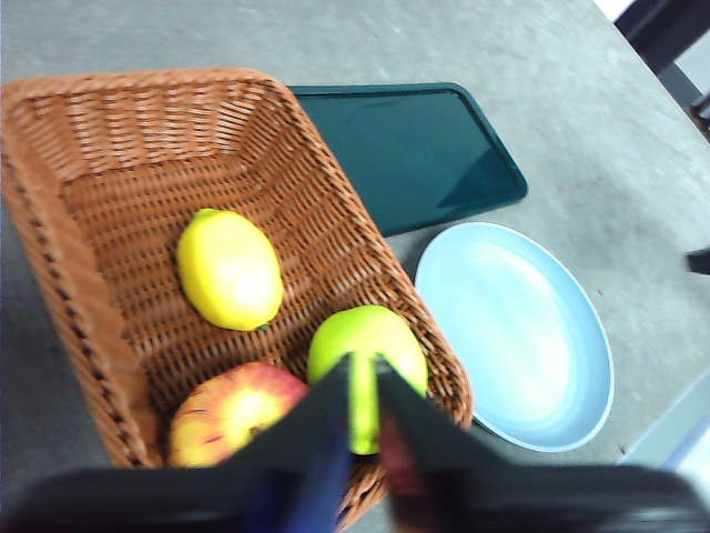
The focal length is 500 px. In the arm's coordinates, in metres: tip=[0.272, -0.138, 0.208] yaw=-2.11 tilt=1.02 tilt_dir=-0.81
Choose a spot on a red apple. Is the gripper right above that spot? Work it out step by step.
Red apple: at (231, 410)
Going straight down, the gripper lands at: (224, 498)
Gap right in the image ≈ -0.014 m
Gap up in the image ≈ 0.023 m
Image right, in the arm's axes = (cos(yaw), sin(yaw)) = (cos(-2.11), sin(-2.11)) = (-0.513, -0.858)
Image up, in the arm's axes = (-sin(yaw), cos(yaw)) = (0.858, -0.513)
Move = gap right × image right + gap up × image up = -0.014 × (-0.513, -0.858) + 0.023 × (0.858, -0.513) = (0.027, 0.000) m
New position = tip + move = (0.272, -0.138) + (0.027, 0.000) = (0.299, -0.138) m
Length of the move = √(0.027² + 0.000²) = 0.027 m
Lined up (within 0.02 m)? 0.027 ≥ 0.02, so no
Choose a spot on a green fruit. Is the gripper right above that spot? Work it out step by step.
Green fruit: at (368, 339)
Going straight down, the gripper lands at: (224, 498)
Gap right in the image ≈ 0.055 m
Gap up in the image ≈ 0.073 m
Image right, in the arm's axes = (cos(yaw), sin(yaw)) = (cos(-2.11), sin(-2.11)) = (-0.513, -0.858)
Image up, in the arm's axes = (-sin(yaw), cos(yaw)) = (0.858, -0.513)
Move = gap right × image right + gap up × image up = 0.055 × (-0.513, -0.858) + 0.073 × (0.858, -0.513) = (0.034, -0.085) m
New position = tip + move = (0.272, -0.138) + (0.034, -0.085) = (0.306, -0.223) m
Length of the move = √(0.034² + (-0.085)²) = 0.092 m
Lined up (within 0.02 m)? 0.092 ≥ 0.02, so no
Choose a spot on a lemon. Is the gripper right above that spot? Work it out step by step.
Lemon: at (229, 270)
Going straight down, the gripper lands at: (224, 498)
Gap right in the image ≈ -0.025 m
Gap up in the image ≈ 0.105 m
Image right, in the arm's axes = (cos(yaw), sin(yaw)) = (cos(-2.11), sin(-2.11)) = (-0.513, -0.858)
Image up, in the arm's axes = (-sin(yaw), cos(yaw)) = (0.858, -0.513)
Move = gap right × image right + gap up × image up = -0.025 × (-0.513, -0.858) + 0.105 × (0.858, -0.513) = (0.103, -0.032) m
New position = tip + move = (0.272, -0.138) + (0.103, -0.032) = (0.375, -0.170) m
Length of the move = √(0.103² + (-0.032)²) = 0.108 m
Lined up (within 0.02 m)? 0.108 ≥ 0.02, so no
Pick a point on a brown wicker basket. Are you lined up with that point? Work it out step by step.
Brown wicker basket: at (105, 133)
Going straight down, the gripper lands at: (224, 498)
Gap right in the image ≈ -0.113 m
Gap up in the image ≈ 0.202 m
Image right, in the arm's axes = (cos(yaw), sin(yaw)) = (cos(-2.11), sin(-2.11)) = (-0.513, -0.858)
Image up, in the arm's axes = (-sin(yaw), cos(yaw)) = (0.858, -0.513)
Move = gap right × image right + gap up × image up = -0.113 × (-0.513, -0.858) + 0.202 × (0.858, -0.513) = (0.231, -0.007) m
New position = tip + move = (0.272, -0.138) + (0.231, -0.007) = (0.503, -0.145) m
Length of the move = √(0.231² + (-0.007)²) = 0.231 m
Lined up (within 0.02 m)? 0.231 ≥ 0.02, so no
